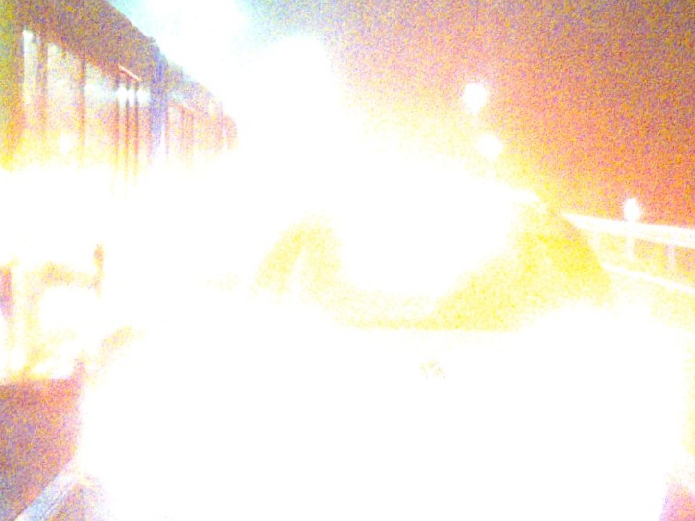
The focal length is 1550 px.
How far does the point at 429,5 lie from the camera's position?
17.1 ft

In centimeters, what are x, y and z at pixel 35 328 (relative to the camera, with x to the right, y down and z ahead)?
(-177, 36, 883)

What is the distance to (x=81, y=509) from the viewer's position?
738 cm

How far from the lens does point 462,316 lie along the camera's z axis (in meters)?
5.20

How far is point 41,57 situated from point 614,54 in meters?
49.3

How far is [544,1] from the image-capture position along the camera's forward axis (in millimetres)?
5197

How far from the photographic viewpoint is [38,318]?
8.84m

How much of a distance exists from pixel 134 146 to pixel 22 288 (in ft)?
15.5

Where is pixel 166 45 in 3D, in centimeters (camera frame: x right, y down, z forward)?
(-189, -214, 1611)

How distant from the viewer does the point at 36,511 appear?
23.9 feet

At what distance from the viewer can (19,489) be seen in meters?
7.77

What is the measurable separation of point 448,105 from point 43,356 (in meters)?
4.59

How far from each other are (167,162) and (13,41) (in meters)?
7.81

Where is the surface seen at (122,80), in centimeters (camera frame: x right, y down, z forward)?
(-178, -136, 1226)

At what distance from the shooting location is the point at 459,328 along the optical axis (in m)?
5.16

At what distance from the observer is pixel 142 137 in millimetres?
13698
